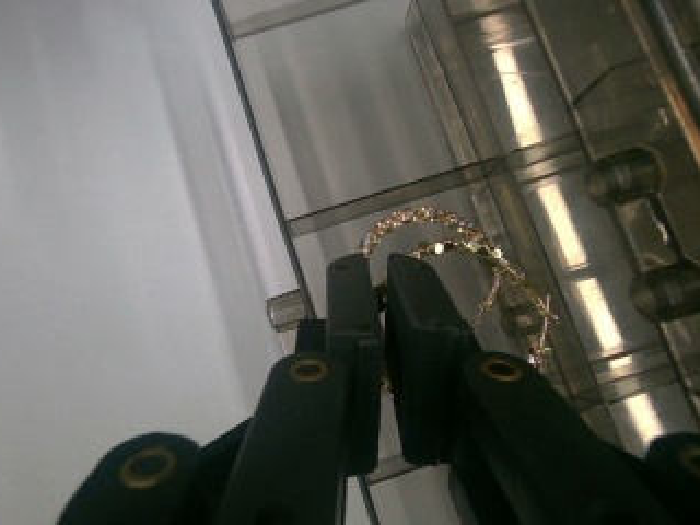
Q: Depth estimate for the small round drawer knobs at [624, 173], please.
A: About 0.102 meters
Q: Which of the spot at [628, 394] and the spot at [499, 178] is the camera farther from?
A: The spot at [499, 178]
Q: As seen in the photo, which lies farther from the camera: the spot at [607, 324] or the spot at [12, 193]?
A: The spot at [12, 193]
